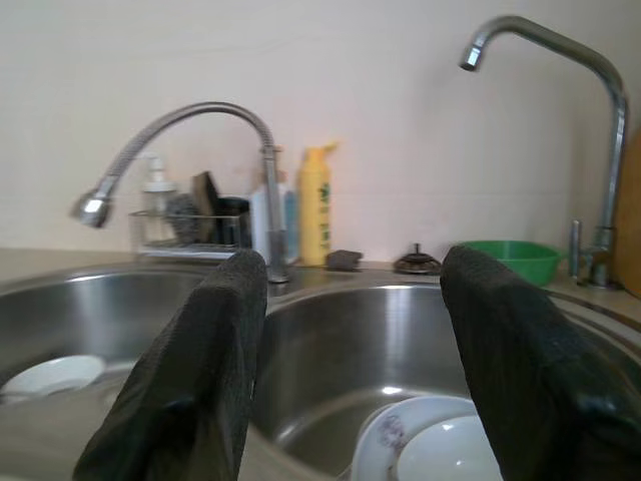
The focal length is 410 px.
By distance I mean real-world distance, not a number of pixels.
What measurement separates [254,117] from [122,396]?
535mm

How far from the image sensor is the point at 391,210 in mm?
663

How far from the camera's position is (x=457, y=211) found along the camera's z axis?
640 millimetres

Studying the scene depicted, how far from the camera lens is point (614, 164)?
507 millimetres

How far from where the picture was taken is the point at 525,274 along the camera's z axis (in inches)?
20.81

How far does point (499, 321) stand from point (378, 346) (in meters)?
0.509

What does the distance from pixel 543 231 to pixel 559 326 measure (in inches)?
24.95

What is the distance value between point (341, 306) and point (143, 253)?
1.187 feet

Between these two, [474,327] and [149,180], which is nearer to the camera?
[474,327]

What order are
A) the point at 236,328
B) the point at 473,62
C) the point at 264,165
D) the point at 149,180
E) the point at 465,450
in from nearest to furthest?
the point at 236,328
the point at 465,450
the point at 473,62
the point at 264,165
the point at 149,180

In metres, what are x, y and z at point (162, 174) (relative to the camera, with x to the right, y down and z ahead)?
(-0.277, -0.107, 0.713)

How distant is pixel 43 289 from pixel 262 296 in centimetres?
66.9

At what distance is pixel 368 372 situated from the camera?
550 millimetres

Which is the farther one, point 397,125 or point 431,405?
point 397,125

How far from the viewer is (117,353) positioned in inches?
25.59

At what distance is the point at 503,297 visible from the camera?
2.83 inches

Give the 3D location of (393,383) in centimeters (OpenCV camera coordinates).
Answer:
(9.8, 20.0, 54.9)

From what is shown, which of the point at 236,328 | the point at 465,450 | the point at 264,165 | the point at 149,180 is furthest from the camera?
the point at 149,180

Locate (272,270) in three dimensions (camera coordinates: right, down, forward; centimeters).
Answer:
(-6.9, 5.0, 58.7)

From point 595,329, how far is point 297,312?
1.097 ft

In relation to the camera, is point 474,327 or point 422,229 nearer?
point 474,327

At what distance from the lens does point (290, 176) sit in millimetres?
684

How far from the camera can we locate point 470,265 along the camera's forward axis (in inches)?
3.54
